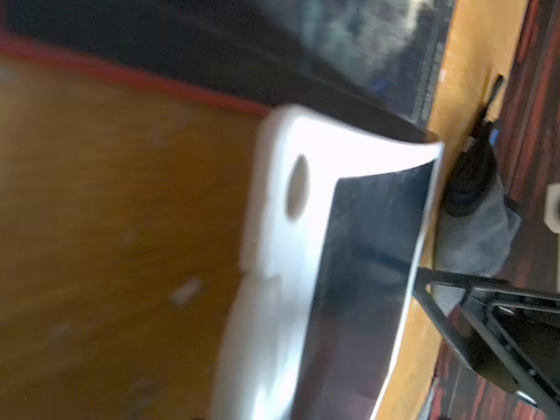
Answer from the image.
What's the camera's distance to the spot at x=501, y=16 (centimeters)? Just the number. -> 37.2
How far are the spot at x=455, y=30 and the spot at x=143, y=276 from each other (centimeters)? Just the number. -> 22.9
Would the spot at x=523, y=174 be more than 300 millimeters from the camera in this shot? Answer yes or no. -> yes
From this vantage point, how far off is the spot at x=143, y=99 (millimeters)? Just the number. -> 71
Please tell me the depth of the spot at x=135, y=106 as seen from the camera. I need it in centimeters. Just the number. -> 7.0
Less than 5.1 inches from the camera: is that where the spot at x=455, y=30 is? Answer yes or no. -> no
